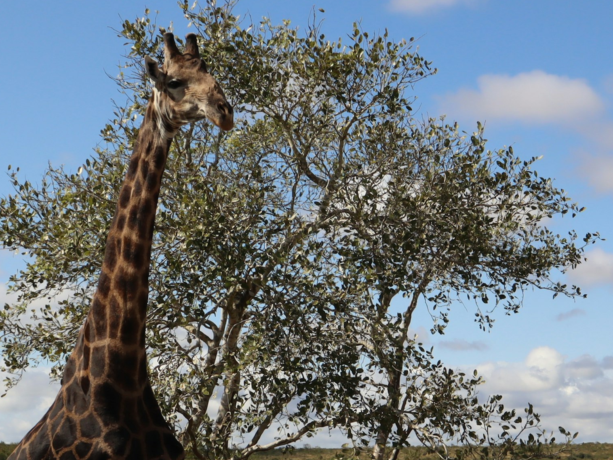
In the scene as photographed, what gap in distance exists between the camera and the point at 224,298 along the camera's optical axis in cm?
1042

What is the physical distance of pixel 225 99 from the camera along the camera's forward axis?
237 inches

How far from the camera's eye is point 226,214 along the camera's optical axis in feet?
33.6

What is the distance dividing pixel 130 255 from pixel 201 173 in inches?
181

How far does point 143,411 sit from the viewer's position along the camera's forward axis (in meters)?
6.32

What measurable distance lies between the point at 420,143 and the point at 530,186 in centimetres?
159

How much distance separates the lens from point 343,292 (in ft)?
33.9

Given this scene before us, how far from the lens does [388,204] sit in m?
11.1

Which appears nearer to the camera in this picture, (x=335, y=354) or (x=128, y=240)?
(x=128, y=240)

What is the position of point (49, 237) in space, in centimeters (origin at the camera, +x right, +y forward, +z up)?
(-288, 1086, -9)

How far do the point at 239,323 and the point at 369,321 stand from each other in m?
1.48

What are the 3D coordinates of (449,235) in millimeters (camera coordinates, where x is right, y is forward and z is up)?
(1699, 11215, -61)

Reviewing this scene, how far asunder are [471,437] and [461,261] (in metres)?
2.25

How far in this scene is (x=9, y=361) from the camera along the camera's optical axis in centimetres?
1148

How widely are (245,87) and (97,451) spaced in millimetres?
5950

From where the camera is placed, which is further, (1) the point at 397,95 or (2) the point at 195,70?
(1) the point at 397,95

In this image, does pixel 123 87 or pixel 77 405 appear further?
pixel 123 87

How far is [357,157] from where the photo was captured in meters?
11.7

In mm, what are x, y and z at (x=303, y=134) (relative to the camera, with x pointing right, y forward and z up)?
(-26, 11400, 1128)

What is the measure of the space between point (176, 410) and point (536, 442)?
4.13 meters

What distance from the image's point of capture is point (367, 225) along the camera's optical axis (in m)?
11.0
